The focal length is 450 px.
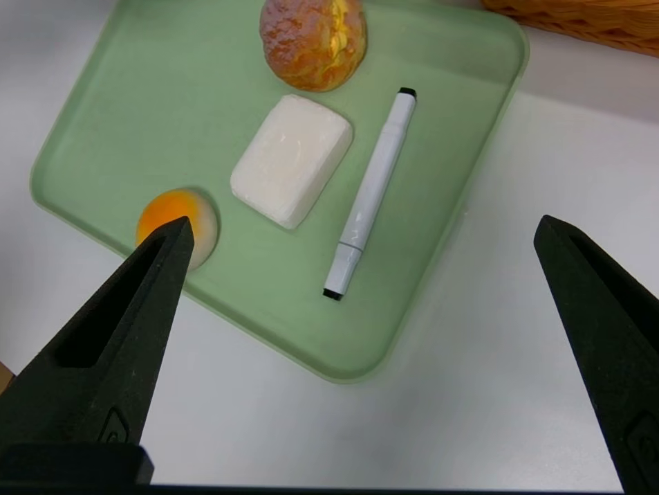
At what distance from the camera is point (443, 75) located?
0.317 m

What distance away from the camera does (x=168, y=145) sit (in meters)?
0.386

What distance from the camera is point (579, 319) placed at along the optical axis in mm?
97

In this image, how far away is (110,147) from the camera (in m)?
0.409

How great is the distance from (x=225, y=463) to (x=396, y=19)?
13.64 inches

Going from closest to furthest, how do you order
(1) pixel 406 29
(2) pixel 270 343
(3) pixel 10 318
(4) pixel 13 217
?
(2) pixel 270 343, (1) pixel 406 29, (3) pixel 10 318, (4) pixel 13 217

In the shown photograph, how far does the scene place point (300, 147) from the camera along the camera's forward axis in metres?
0.311

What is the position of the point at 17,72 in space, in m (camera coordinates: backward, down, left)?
(-0.483, -0.191, 0.341)

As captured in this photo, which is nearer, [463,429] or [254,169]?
[463,429]

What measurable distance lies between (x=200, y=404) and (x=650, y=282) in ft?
0.980

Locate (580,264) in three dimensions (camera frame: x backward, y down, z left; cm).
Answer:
(-9.7, 0.4, -5.4)

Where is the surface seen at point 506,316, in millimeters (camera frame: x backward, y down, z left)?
(-271, 42, -107)

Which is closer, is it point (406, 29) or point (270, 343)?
point (270, 343)

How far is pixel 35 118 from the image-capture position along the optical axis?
457mm

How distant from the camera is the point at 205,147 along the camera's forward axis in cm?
37.2

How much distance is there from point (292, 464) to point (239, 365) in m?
0.076

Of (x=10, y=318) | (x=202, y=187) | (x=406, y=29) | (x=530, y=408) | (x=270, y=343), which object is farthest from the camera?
(x=10, y=318)

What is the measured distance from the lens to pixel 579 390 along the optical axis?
0.251 m

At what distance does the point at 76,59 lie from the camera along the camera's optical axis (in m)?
0.456

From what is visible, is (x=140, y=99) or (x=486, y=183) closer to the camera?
(x=486, y=183)

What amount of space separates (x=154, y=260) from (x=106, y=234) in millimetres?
328

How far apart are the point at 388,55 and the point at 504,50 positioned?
0.265 feet

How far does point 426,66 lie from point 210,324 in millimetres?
247
